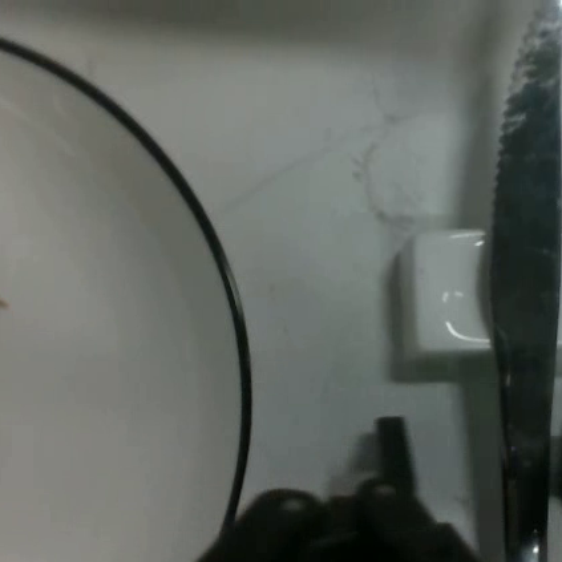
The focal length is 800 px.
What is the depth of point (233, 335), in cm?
21.2
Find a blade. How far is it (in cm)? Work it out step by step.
Position in the image: (528, 195)
Endpoints: (490, 292), (558, 294)
Span in pixels = sqrt((558 - 490)^2 + (294 - 292)^2) = 68 px
Actual span: about 1.7 cm
Depth = focal length * actual span / span in pixels = 800 * 1.7 / 68 = 20.0 cm
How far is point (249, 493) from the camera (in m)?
0.212
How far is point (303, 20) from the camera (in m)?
0.234
